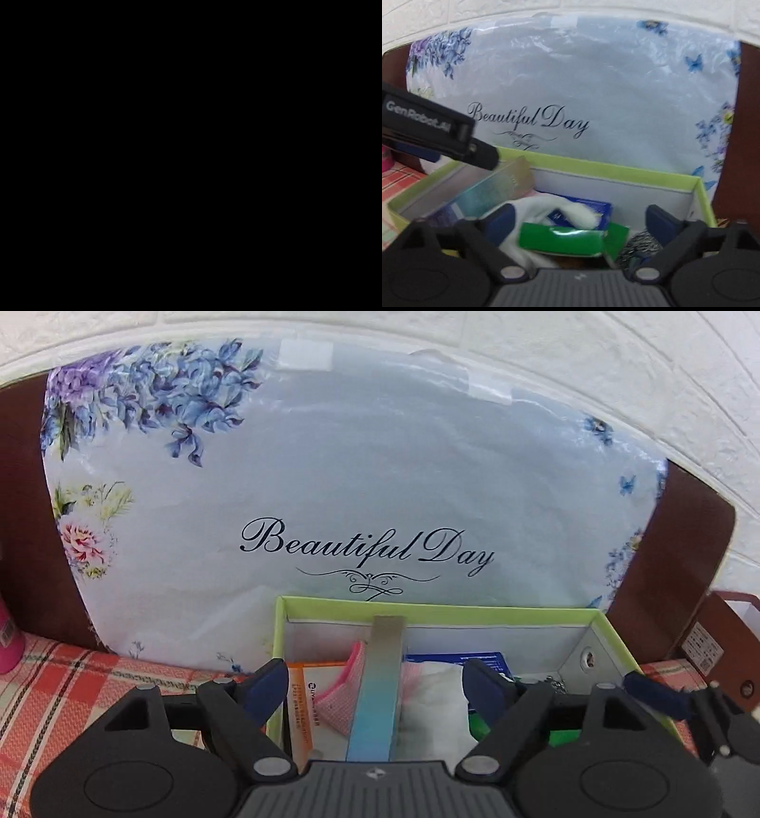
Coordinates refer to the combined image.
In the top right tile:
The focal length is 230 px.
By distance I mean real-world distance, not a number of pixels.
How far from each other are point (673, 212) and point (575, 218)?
0.12m

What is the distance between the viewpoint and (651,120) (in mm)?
222

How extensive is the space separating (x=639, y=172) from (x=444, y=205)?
0.629 ft

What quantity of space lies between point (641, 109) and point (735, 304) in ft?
0.68

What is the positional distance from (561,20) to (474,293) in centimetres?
24.5

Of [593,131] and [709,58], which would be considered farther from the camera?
[593,131]

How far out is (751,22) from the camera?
0.536 feet

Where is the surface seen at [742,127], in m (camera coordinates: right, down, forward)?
(0.179, -0.027, 0.191)

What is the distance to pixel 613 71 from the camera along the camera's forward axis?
0.22 m

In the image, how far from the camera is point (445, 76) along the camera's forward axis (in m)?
0.29

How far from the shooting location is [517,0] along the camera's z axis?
24.2 cm

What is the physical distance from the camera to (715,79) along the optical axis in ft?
0.61

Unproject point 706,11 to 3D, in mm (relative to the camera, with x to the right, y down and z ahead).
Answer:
(144, -153, 180)

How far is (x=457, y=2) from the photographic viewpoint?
266mm

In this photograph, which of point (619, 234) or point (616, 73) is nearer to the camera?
point (616, 73)

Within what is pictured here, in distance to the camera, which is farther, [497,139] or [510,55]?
[497,139]

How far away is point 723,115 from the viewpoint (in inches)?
7.69

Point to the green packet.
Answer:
[560, 239]
